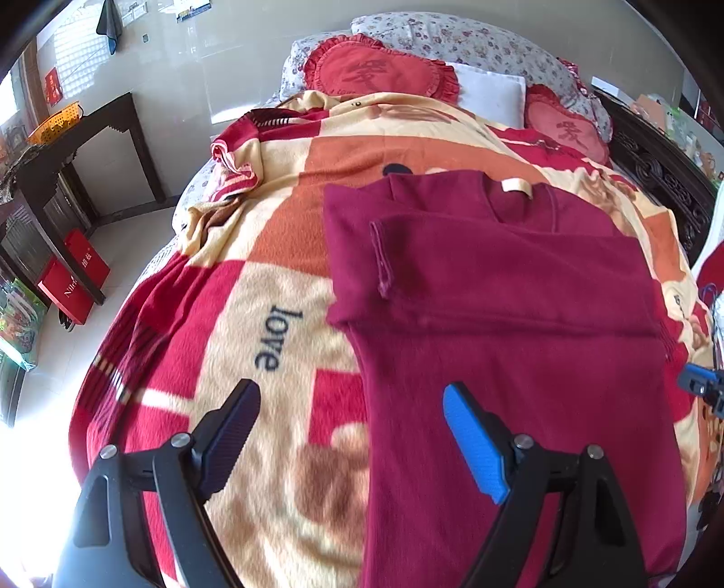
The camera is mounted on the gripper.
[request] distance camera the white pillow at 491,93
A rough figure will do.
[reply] About 22 inches
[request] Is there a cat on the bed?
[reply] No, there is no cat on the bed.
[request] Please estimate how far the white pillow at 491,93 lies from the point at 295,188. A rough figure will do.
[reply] About 29 inches
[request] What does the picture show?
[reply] Black grippers, one with a blue pad showing, are in front of a bed where a maroon long-sleeved top lies partly folded on a colorful blanket, with pillows behind it.
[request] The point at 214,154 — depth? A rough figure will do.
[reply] About 12 inches
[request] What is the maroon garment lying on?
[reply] A patterned blanket on a bed.
